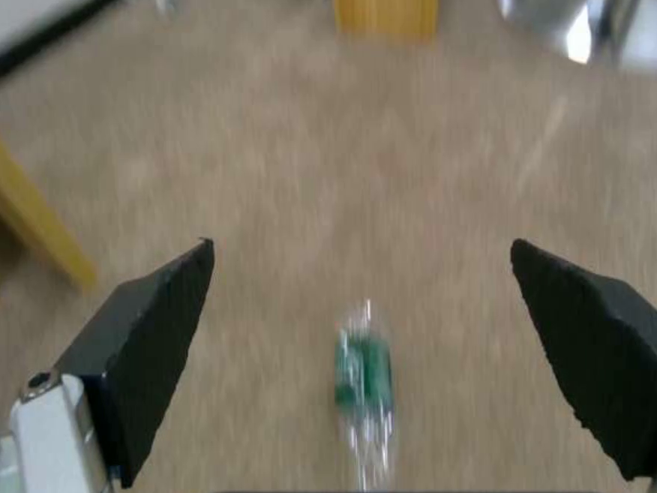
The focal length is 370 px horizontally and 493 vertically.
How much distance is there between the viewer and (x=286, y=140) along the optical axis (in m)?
0.712

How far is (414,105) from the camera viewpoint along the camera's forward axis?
723 mm

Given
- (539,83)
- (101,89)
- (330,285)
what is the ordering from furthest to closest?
(101,89) > (539,83) > (330,285)

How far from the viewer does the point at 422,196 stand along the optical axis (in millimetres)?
584

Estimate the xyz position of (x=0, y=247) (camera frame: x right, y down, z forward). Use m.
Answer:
(-0.541, 0.001, 0.610)

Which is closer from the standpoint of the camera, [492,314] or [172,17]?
[492,314]

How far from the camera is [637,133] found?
1.966 ft

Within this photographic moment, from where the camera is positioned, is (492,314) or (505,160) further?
(505,160)

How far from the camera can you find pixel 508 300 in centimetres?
46.3

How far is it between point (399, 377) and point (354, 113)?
439 millimetres

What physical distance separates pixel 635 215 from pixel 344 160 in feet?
1.446

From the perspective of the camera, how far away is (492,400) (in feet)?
1.308

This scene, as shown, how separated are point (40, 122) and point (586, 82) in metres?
1.157

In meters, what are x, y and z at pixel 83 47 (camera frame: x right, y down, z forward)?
(-0.685, -0.417, 1.038)

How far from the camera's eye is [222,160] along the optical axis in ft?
2.293

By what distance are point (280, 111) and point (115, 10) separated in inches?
30.54

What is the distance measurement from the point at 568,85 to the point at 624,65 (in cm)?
11.3

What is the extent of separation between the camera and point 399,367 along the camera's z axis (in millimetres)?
434

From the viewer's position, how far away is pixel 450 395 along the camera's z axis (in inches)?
16.06

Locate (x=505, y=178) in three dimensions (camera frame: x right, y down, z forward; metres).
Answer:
(0.284, -0.082, 0.584)

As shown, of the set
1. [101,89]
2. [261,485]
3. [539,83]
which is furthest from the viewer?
[101,89]

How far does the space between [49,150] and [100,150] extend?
4.62 inches

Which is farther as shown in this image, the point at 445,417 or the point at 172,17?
the point at 172,17
